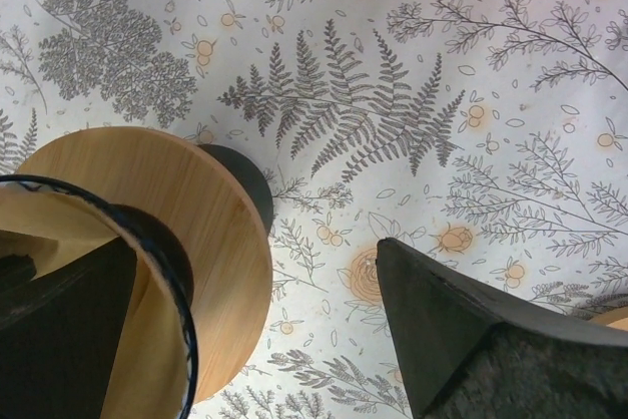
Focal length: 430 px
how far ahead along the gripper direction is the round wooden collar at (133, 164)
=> 3.0 centimeters or so.
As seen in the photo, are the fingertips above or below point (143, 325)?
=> In the photo, the fingertips are above point (143, 325).
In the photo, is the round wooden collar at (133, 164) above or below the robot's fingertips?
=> The round wooden collar at (133, 164) appears above the robot's fingertips in the photo.
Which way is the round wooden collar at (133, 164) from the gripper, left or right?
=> left
